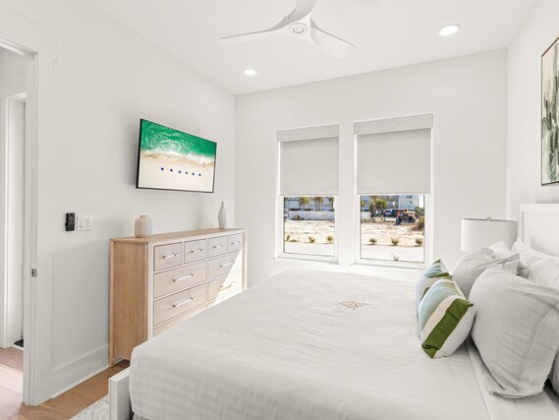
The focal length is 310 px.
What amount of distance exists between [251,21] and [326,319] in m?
2.44

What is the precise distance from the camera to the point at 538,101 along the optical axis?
223 cm

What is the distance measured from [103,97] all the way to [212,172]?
4.63ft

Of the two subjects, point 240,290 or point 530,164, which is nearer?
point 530,164

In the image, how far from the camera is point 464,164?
3207 mm

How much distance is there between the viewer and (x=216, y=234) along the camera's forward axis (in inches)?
125

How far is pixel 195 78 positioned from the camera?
3.61m

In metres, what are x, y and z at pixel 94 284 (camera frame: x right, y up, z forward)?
(-1.48, -0.60, 2.49)

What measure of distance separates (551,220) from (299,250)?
2.73 metres

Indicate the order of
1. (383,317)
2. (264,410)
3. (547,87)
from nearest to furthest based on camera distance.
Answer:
1. (264,410)
2. (383,317)
3. (547,87)

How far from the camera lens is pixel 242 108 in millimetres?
4334

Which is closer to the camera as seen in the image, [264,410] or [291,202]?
[264,410]

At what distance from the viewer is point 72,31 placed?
90.4 inches

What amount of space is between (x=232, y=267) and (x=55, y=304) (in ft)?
5.46

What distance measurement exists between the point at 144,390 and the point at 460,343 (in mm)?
1293

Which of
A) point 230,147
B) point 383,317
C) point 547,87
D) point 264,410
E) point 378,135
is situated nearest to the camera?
point 264,410

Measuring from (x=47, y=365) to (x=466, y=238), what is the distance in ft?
10.7

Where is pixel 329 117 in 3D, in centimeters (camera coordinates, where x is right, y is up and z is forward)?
(62, 115, 382)

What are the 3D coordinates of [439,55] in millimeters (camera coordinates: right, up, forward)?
(1668, 1607, 3180)

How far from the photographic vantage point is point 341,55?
2411mm

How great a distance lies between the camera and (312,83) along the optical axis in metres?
3.89

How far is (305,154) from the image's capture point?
13.1 feet

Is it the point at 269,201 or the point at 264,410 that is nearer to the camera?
the point at 264,410
